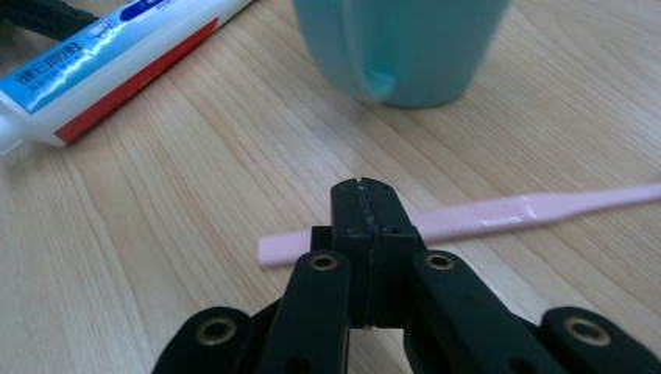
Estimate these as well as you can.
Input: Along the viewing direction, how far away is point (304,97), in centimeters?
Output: 17.5 cm
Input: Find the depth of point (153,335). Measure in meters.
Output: 0.129 m
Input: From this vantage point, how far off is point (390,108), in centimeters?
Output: 16.4 cm
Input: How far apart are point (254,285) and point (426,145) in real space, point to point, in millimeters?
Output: 95 mm
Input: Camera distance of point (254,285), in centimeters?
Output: 13.3 cm
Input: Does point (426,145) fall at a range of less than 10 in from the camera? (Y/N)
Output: Y
